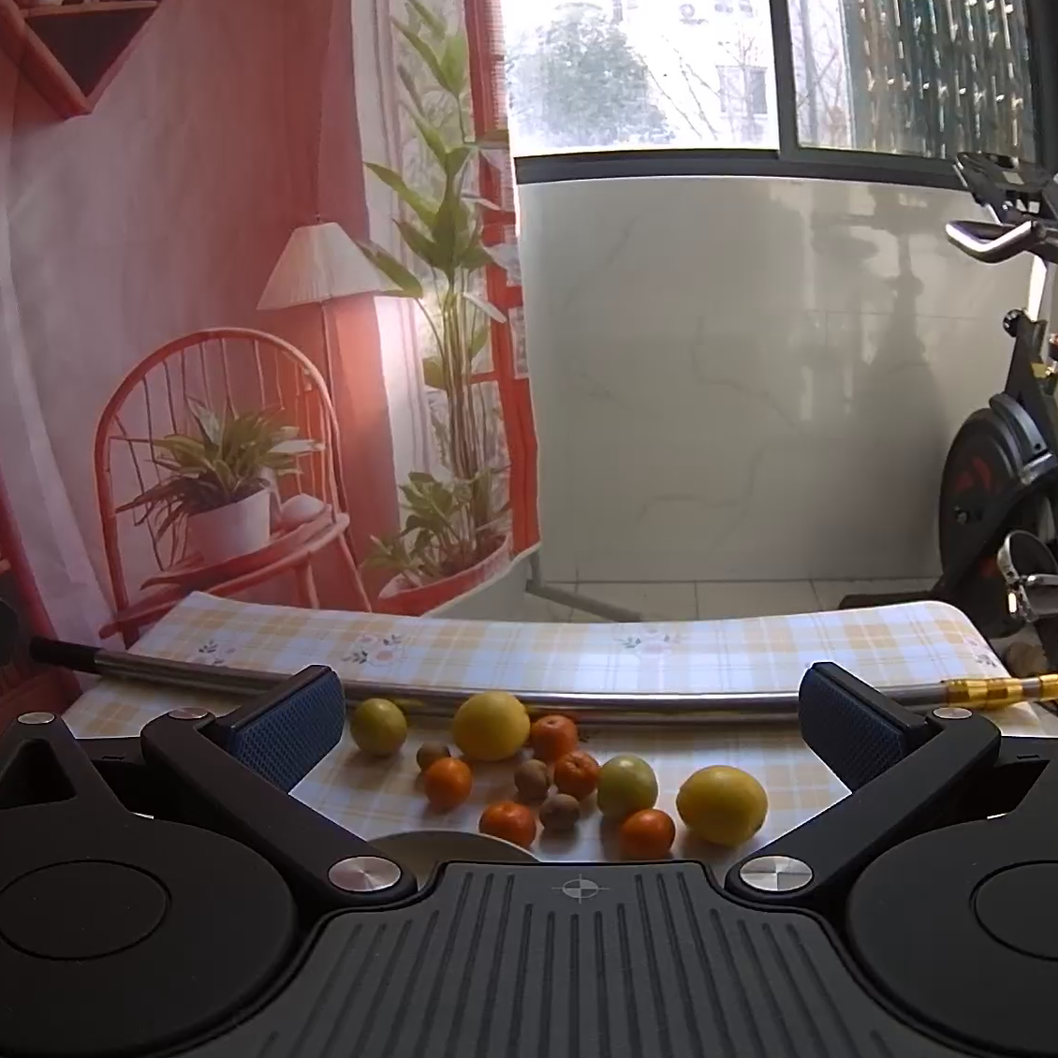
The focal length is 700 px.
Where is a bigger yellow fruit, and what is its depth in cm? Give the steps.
Location: (492, 727)
Edges: (451, 726), (530, 726)
Size in pixels = 530 - 451 = 79 px
Physical size: about 6.2 cm
Depth = focal length * physical size / size in pixels = 700 * 6.2 / 79 = 54.9 cm
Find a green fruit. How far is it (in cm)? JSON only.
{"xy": [627, 783], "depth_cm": 45.5}
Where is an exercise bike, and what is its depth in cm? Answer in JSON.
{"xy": [1022, 457], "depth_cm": 108.1}
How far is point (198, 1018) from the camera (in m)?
0.036
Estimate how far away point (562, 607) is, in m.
1.637
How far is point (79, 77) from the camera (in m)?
0.589
